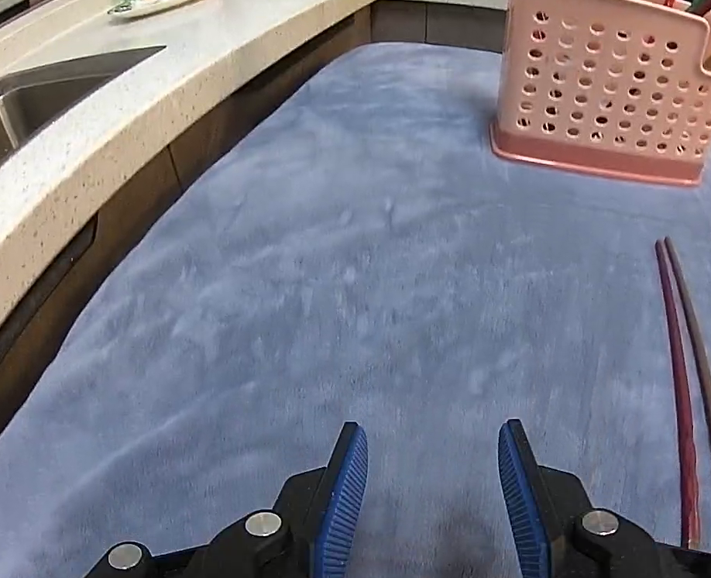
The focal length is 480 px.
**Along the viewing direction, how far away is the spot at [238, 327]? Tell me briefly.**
24.8 cm, roughly.

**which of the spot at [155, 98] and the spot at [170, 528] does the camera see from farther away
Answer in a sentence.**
The spot at [155, 98] is further.

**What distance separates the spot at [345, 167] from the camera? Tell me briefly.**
Close to 34.4 cm.

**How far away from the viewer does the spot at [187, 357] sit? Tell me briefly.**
23.7 cm or so.

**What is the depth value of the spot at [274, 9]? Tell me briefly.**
Depth: 52.0 cm.

